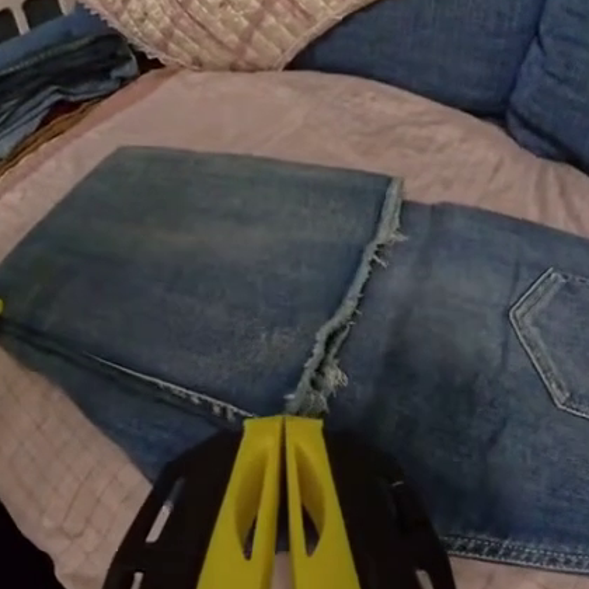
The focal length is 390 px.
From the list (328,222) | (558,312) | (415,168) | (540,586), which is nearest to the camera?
(540,586)

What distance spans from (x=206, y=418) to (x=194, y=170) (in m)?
0.388

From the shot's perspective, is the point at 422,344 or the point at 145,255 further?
the point at 145,255

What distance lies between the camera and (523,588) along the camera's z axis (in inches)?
7.01

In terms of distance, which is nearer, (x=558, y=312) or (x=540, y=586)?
(x=540, y=586)

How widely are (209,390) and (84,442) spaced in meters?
0.120

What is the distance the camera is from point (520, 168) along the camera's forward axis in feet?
1.744

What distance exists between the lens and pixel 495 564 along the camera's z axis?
19.1cm

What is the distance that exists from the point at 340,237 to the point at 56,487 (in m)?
0.349

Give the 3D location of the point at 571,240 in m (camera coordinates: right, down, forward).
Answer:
(0.319, -0.085, 0.408)

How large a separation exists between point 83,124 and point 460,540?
1.001m

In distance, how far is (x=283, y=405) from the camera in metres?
0.277

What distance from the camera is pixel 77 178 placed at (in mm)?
614

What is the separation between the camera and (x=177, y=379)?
1.025ft

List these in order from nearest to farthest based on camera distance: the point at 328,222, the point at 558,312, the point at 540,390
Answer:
the point at 540,390, the point at 558,312, the point at 328,222

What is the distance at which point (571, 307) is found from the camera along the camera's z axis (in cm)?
33.6

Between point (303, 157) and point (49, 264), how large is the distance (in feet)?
1.170

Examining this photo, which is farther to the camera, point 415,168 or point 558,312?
point 415,168

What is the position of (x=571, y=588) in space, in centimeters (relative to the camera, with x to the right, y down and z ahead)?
(19.1, 17.9, 17.1)

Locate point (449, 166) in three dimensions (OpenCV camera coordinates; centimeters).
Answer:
(20.7, -18.7, 52.7)

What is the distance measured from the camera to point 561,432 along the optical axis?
230 mm

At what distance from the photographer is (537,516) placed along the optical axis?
0.197 meters

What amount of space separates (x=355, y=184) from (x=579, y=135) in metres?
0.367
